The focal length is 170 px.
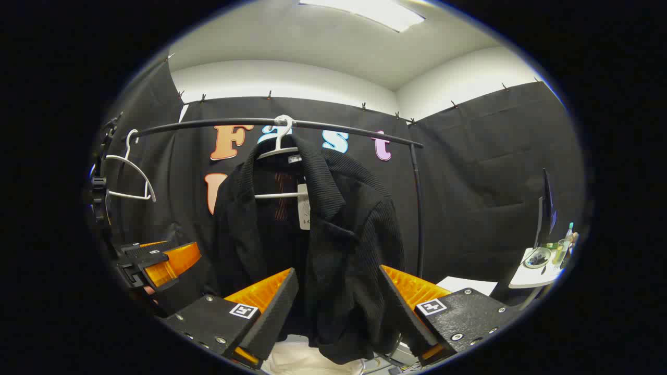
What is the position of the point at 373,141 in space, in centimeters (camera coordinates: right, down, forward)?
(34.3, -49.3, 137.8)

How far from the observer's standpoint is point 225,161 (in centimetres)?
89.6

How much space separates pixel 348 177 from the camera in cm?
28.7

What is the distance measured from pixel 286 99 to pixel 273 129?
38.2cm

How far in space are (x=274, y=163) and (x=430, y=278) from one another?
173.2 centimetres

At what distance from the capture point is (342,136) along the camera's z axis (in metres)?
1.258

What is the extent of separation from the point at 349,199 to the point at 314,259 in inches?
4.86

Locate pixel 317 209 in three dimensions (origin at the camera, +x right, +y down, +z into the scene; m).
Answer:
(-0.025, 0.031, 0.251)

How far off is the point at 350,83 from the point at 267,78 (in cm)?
133.4

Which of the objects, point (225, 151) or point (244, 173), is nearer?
point (244, 173)

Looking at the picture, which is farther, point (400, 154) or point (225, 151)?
point (400, 154)

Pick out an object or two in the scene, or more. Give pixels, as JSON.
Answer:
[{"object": "dark monitor", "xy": [545, 214]}, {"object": "small white table", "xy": [531, 273]}, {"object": "hamper", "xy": [307, 361]}]

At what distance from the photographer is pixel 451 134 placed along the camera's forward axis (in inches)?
49.76

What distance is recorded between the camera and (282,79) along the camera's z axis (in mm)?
1729

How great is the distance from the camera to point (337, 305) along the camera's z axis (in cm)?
21.9

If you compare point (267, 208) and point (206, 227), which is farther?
point (206, 227)

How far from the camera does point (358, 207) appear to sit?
26.1cm

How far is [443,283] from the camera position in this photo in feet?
2.600
